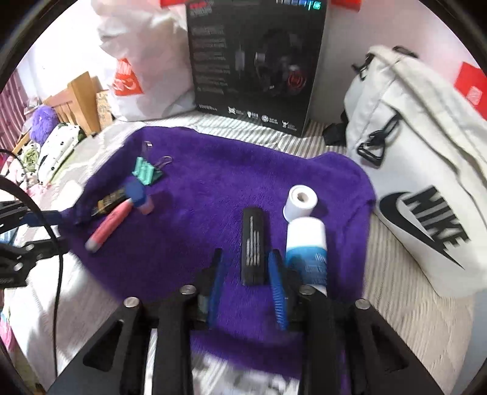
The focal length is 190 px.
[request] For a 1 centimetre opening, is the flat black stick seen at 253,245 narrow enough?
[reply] no
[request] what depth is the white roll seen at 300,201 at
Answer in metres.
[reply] 0.175 metres
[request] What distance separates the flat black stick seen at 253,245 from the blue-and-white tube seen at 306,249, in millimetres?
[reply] 50 millimetres
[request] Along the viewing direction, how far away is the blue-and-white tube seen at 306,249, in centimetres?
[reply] 14.1 centimetres
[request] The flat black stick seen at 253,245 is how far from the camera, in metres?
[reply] 0.168 metres
